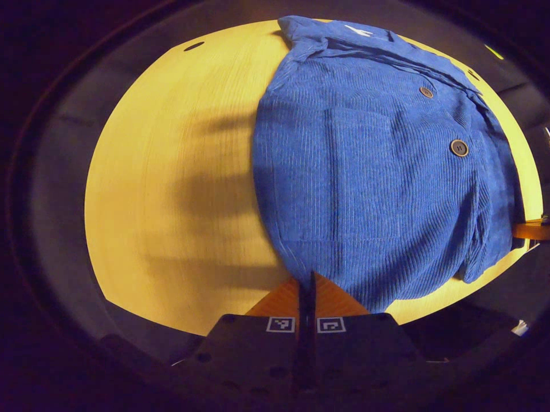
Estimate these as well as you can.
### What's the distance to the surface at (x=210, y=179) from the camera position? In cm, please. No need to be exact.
16 cm, roughly.

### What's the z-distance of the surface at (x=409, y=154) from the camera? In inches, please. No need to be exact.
5 in, roughly.

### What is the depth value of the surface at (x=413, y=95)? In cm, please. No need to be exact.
Close to 13 cm.

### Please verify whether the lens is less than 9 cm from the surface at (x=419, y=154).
No

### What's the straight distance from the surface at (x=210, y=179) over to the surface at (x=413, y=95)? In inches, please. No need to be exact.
10 in

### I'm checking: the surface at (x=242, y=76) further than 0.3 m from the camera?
No

